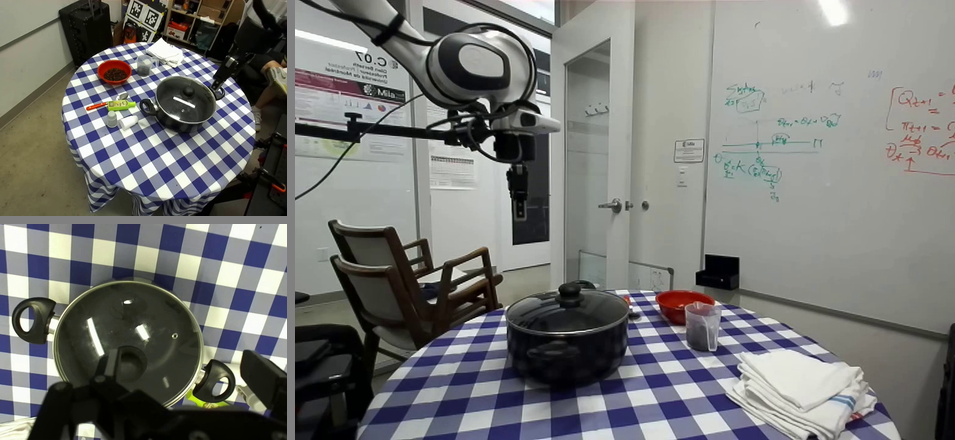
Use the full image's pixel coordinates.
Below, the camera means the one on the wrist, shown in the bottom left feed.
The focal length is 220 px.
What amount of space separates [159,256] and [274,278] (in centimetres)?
22.4

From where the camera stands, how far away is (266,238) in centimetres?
40.0

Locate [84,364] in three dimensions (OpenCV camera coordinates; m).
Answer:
(-0.118, 0.065, 0.437)

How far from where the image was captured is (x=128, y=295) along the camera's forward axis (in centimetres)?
40.9

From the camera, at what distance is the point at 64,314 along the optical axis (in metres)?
0.34

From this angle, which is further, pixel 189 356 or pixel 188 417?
pixel 189 356

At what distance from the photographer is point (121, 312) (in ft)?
1.39

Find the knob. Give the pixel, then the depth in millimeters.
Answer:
[133,363], 321 millimeters

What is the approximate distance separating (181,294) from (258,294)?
0.495 feet

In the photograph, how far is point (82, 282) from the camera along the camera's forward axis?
42.4 cm

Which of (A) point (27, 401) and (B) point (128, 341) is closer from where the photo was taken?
(B) point (128, 341)

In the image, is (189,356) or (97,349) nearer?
(189,356)

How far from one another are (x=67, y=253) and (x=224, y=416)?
15.80 inches

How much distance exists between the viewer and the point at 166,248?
401 millimetres

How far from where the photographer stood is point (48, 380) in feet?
1.69

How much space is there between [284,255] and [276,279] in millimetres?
44

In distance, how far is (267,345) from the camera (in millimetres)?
474

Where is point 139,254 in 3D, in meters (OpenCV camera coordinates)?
(-0.008, -0.142, 0.404)
